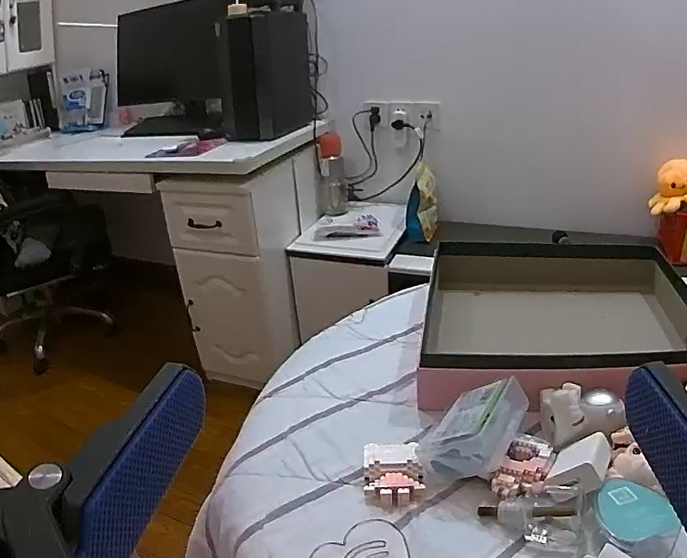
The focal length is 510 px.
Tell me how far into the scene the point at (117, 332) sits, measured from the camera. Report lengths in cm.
I'd say 187.9 centimeters.
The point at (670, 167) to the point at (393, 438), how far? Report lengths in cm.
My estimate is 126.5 centimeters.
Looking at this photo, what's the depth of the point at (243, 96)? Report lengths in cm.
135.5 centimeters, roughly.
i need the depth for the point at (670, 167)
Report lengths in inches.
That's 47.1 inches.
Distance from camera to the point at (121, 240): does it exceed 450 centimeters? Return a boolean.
false
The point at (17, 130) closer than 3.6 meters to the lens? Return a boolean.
true
